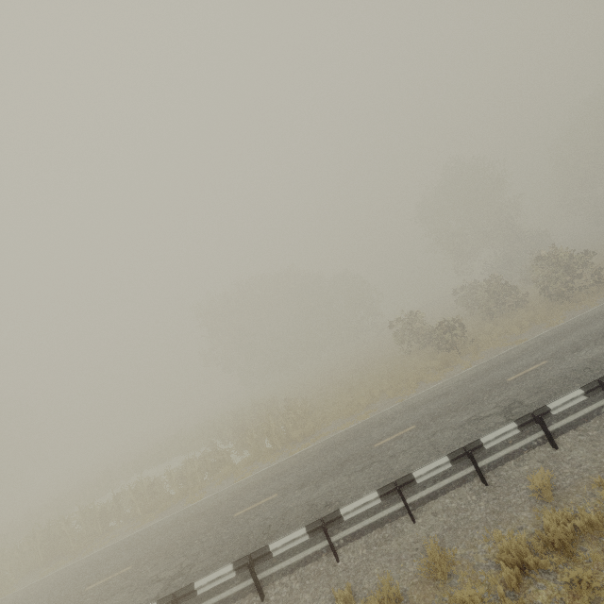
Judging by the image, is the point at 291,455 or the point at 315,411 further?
the point at 315,411

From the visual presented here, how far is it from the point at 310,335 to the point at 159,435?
34.1 m

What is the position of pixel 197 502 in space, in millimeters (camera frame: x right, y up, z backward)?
(-5037, -9686, -14586)

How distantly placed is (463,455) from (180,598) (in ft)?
26.0

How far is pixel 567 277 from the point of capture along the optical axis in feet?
62.6

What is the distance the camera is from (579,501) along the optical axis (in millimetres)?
5961

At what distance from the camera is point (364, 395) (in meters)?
20.0

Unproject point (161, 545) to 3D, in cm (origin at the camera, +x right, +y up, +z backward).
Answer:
(-537, -935, -1158)

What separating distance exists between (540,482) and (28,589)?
20.8 m

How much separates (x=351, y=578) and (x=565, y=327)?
15101 millimetres

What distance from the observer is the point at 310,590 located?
682cm

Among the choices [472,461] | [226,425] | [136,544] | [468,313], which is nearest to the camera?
[472,461]

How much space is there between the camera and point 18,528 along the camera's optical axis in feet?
94.4

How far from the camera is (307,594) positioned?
22.2 ft

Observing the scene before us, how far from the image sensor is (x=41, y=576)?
14641mm

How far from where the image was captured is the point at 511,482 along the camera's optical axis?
7.20 m

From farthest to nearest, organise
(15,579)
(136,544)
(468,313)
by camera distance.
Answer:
(468,313) > (15,579) > (136,544)

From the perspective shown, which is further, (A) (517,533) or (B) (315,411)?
(B) (315,411)

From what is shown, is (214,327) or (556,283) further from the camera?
(214,327)

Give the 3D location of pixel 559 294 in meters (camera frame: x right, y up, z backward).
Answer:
(16.63, 0.46, -19.53)
